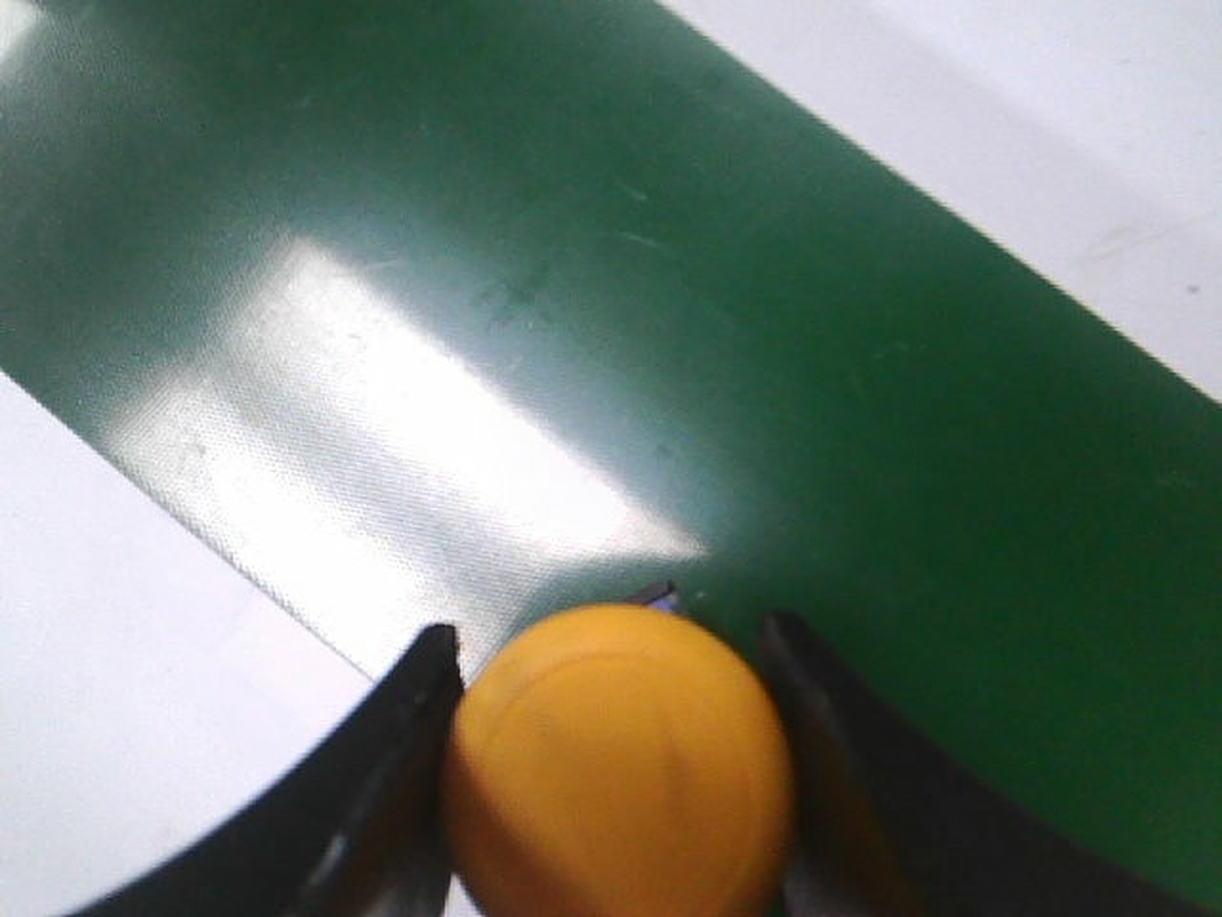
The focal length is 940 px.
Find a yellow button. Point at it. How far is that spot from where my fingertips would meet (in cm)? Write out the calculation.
Where the fingertips would meet: pixel (629, 694), depth ≈ 11.7 cm
Yellow button: pixel (621, 782), depth ≈ 9.3 cm
Ahead = object depth - fingertip depth = 9.3 - 11.7 = -2.4 cm
Right of the fingertips ≈ -0.1 cm
Down from the fingertips ≈ 0.2 cm
Straight-line distance = √(ahead² + right² + down²) = √((-2.4)² + (-0.1)² + 0.2²) = 2.4 cm
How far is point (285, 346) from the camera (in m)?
0.197
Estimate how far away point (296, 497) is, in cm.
19.2
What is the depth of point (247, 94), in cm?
20.6
